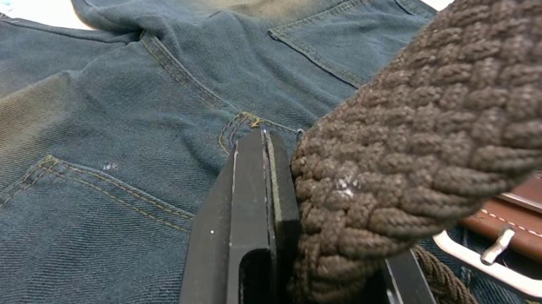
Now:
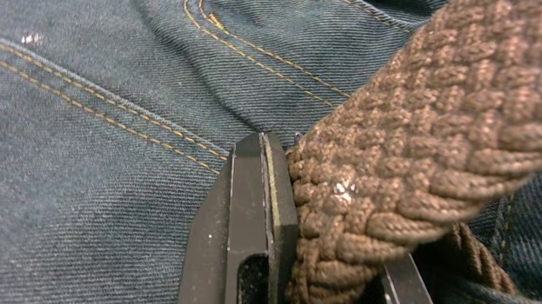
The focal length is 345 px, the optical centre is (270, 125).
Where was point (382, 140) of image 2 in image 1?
moved
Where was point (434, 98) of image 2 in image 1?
moved
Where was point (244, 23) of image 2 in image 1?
hidden
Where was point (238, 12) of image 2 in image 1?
hidden
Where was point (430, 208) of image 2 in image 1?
moved
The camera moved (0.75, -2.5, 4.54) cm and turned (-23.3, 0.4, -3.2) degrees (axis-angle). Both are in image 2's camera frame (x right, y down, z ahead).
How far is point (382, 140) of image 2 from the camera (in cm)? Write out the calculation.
Match in image 1: it moved, so can't triangulate
Estimated depth ~ 5.8 cm
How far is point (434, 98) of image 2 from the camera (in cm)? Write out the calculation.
Match in image 1: it moved, so can't triangulate
Estimated depth ~ 5.5 cm
